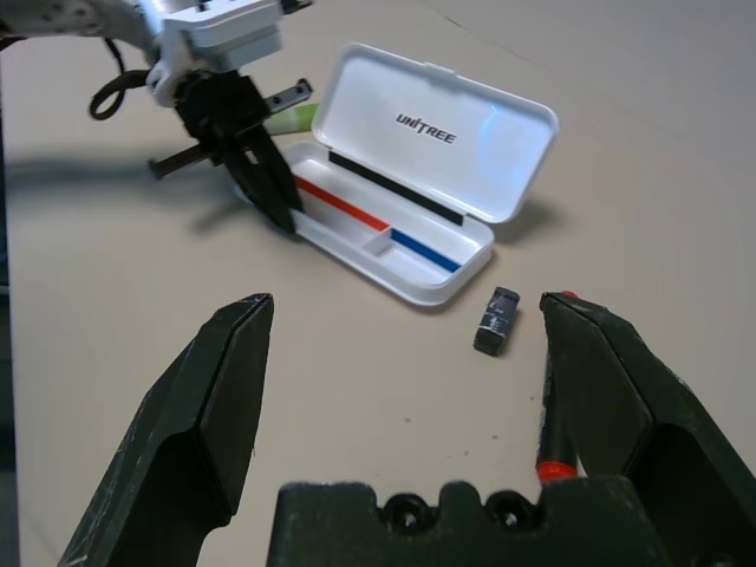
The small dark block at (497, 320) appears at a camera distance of 0.269 meters.
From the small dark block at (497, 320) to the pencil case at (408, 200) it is 0.136 meters.
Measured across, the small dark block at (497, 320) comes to 0.018 meters.
